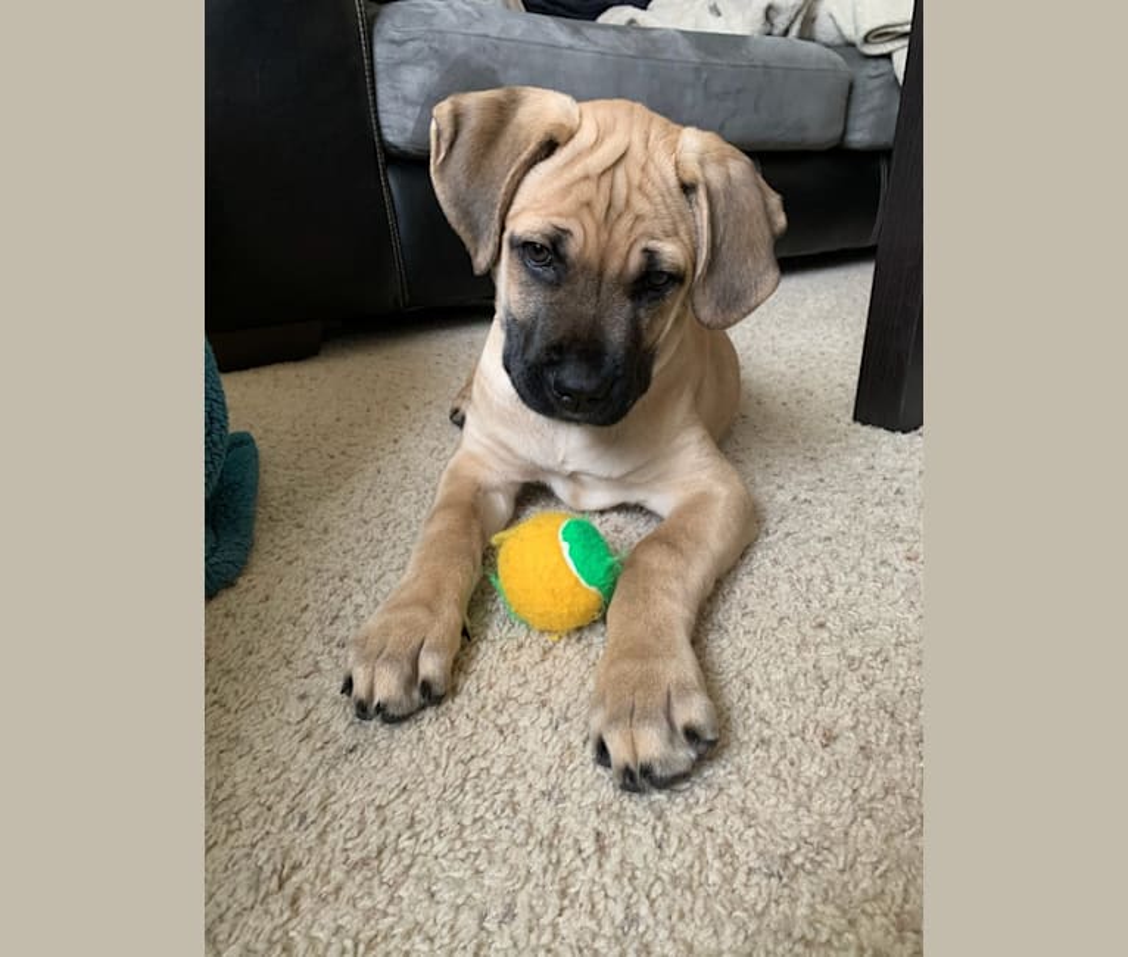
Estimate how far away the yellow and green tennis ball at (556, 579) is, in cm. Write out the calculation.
Endpoints: (492, 572), (620, 572)
True span ≈ 6.5 cm
Span in the image = 620 − 492 = 128 px
Focal length ≈ 870 px
Depth = focal length × true span / span in the image = 870 × 6.5 / 128 = 44.2 cm
